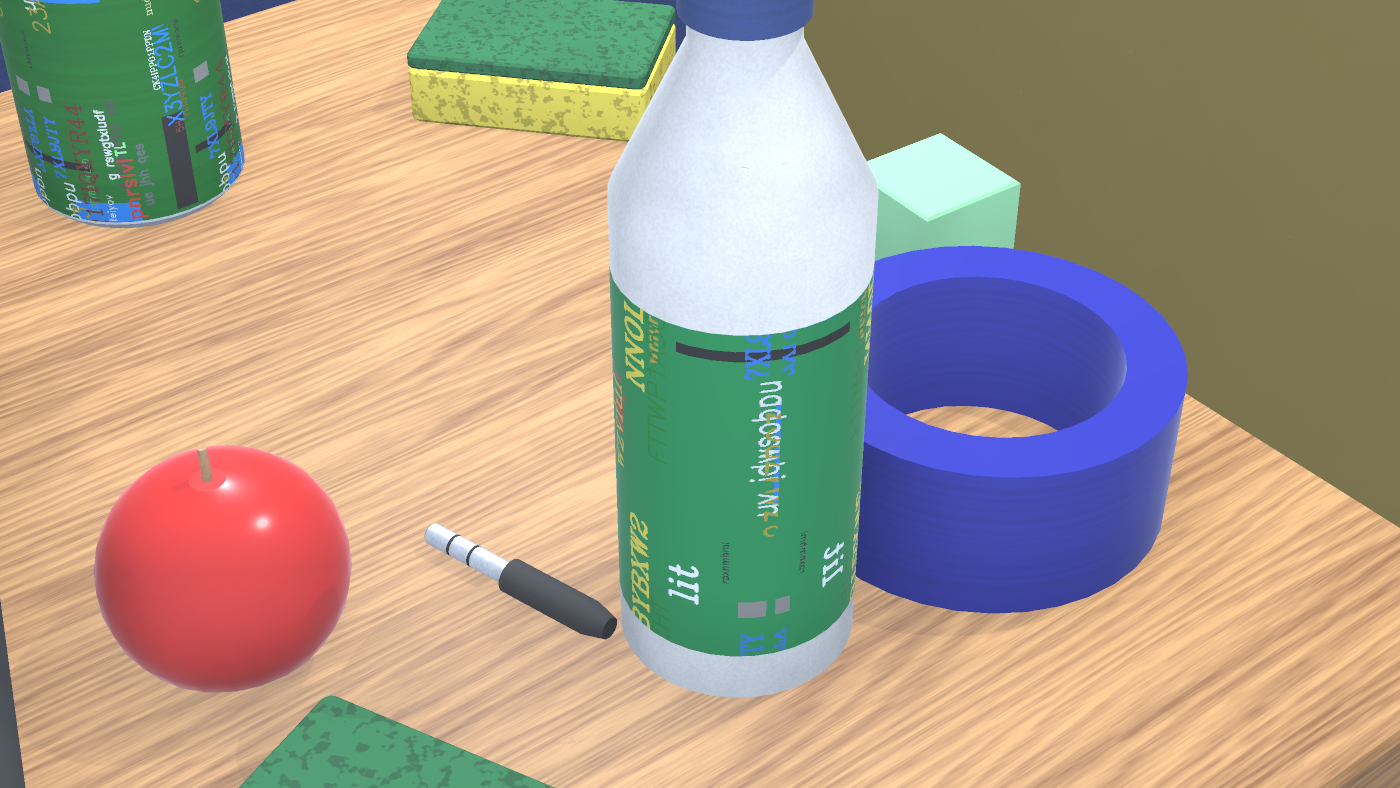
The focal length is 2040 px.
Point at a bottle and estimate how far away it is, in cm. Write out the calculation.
Position in the image: (740, 357)
Opposite edges: (612, 349), (869, 349)
Size in the image = 869 - 612 = 257 px
Physical size ≈ 6.1 cm
Distance from the camera = focal length × physical size / size in the image = 2040 × 6.1 / 257 = 48.4 cm
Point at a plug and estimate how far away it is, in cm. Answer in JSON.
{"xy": [528, 585], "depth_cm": 55.1}
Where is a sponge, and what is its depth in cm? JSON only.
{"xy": [541, 65], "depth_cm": 74.3}
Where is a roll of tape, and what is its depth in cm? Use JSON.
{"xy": [1013, 491], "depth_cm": 52.9}
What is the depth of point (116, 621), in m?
0.505
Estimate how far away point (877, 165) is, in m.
0.666
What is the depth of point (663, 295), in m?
0.460
